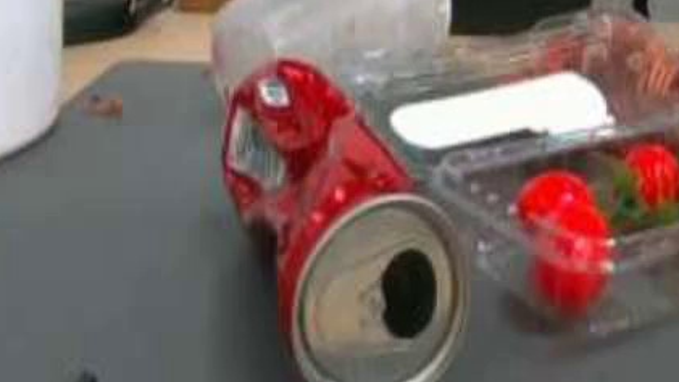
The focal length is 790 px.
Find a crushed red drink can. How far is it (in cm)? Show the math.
Location: (368, 255)
Opposite edges: (275, 258), (427, 199)
Size in pixels = sqrt((427 - 275)^2 + (258 - 199)^2) = 163 px
True size ≈ 4.4 cm
Depth = focal length * true size / size in pixels = 790 * 4.4 / 163 = 21.3 cm
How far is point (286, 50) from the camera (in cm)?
42.2
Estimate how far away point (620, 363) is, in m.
0.26
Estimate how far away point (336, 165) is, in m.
0.22
